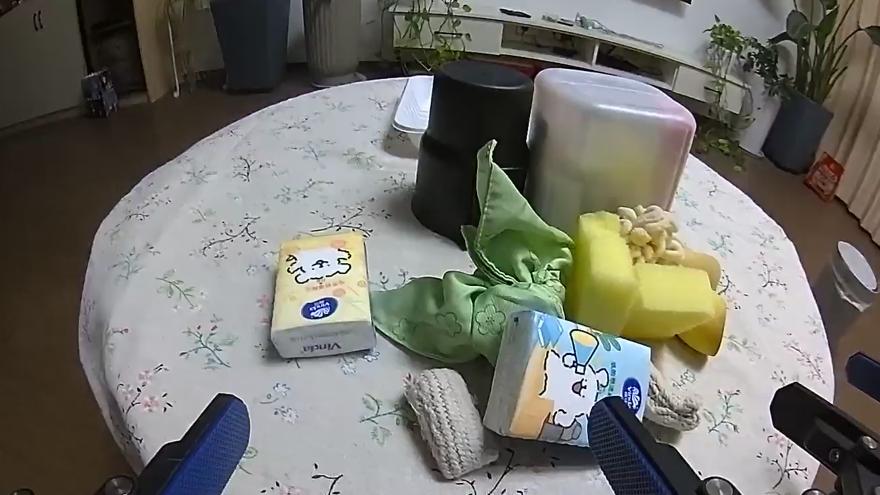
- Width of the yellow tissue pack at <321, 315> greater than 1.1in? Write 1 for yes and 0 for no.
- 1
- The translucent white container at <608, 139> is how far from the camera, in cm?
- 22.1cm
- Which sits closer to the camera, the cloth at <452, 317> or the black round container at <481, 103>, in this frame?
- the cloth
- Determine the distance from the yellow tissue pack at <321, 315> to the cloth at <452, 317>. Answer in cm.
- 6.6cm
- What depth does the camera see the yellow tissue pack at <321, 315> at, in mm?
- 205mm
